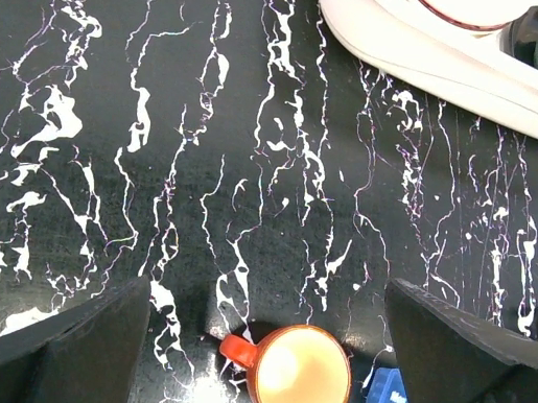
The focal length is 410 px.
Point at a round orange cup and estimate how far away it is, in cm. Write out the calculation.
Pixel: (299, 376)
Opposite edges: (252, 398), (337, 342)
Span in pixels = √((337 − 252)² + (398 − 342)²) = 102 px
Actual span ≈ 6.3 cm
Depth = focal length × actual span ÷ span in pixels = 410 × 6.3 ÷ 102 = 25.3 cm
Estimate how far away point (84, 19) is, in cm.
30.0
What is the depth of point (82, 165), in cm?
27.9
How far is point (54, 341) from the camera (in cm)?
8.4
